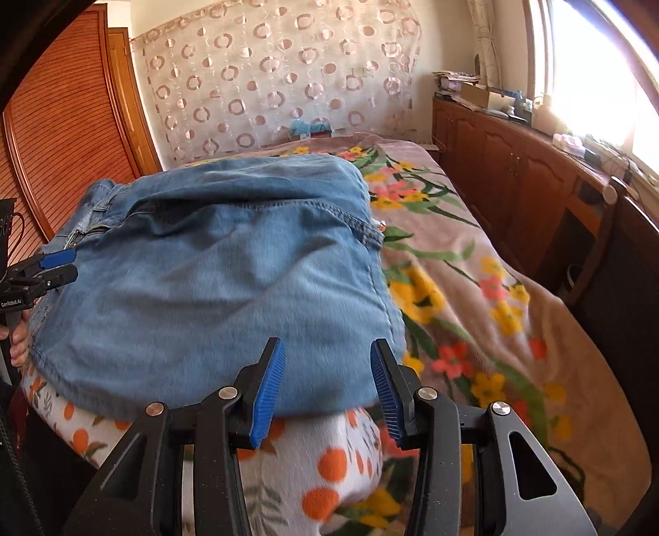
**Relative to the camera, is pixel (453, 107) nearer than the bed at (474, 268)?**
No.

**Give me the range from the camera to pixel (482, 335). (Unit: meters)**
The depth is 0.382 meters.

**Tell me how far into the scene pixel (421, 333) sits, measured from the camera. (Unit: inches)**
16.2 inches from the camera.

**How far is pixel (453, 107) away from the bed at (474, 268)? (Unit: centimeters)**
I'd say 150.2 centimeters.

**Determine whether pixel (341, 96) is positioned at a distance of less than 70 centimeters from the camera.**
No.

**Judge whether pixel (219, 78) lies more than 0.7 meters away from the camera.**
Yes.

